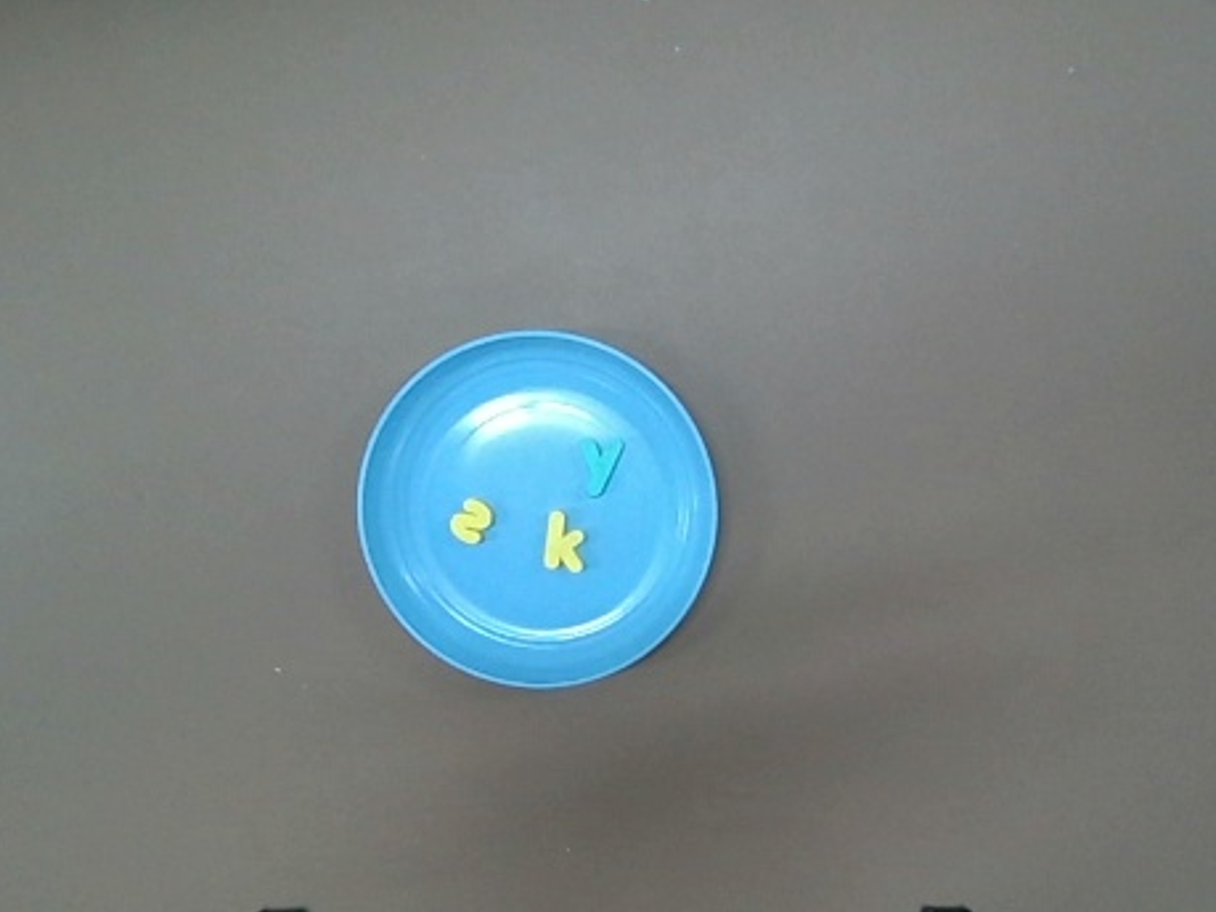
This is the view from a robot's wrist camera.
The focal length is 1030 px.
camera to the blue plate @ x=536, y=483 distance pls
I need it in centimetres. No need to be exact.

58 centimetres

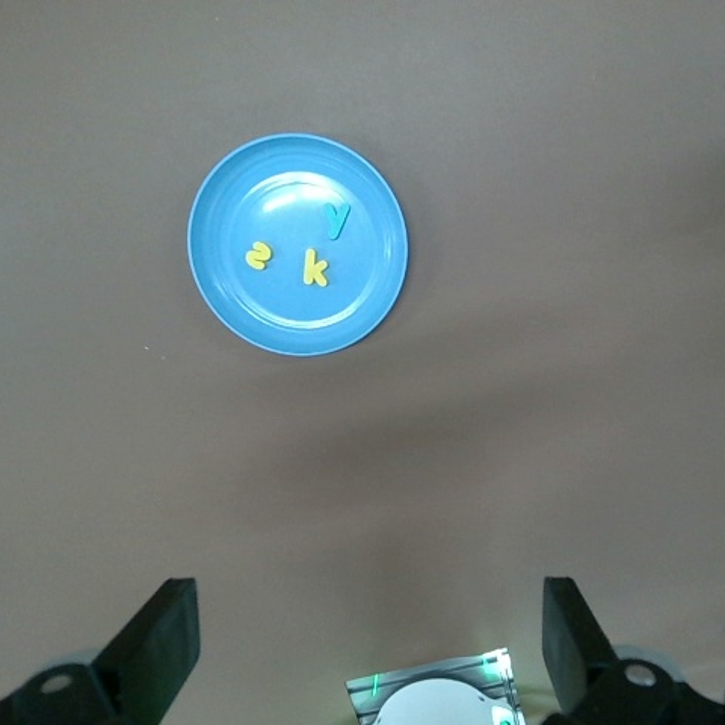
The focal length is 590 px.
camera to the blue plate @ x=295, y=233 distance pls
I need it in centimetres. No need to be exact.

54 centimetres

